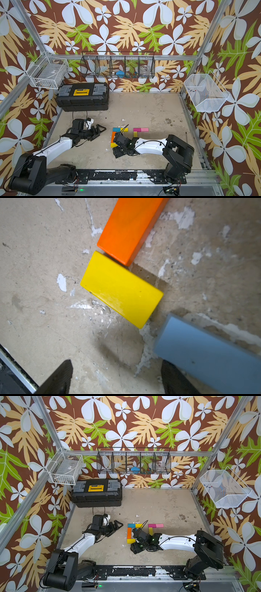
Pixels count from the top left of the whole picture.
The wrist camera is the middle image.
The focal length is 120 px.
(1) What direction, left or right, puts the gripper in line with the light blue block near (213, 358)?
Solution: right
